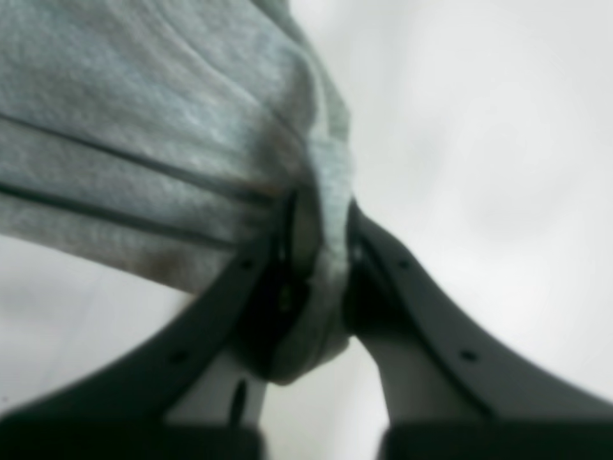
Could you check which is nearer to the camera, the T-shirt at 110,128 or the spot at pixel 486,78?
The T-shirt at 110,128.

